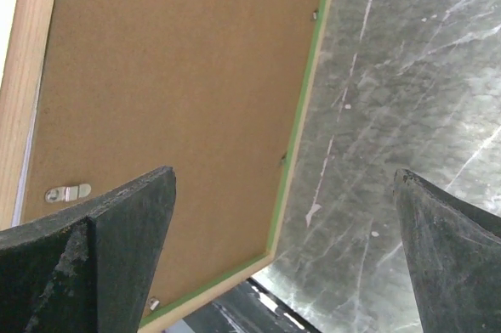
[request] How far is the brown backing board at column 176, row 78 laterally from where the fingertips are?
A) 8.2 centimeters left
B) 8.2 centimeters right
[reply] A) 8.2 centimeters left
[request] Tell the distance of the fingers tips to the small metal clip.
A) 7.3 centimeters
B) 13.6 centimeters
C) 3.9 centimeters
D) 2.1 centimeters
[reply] B) 13.6 centimeters
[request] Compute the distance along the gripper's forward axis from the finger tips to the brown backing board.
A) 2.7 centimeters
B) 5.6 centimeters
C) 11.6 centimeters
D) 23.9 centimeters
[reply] C) 11.6 centimeters
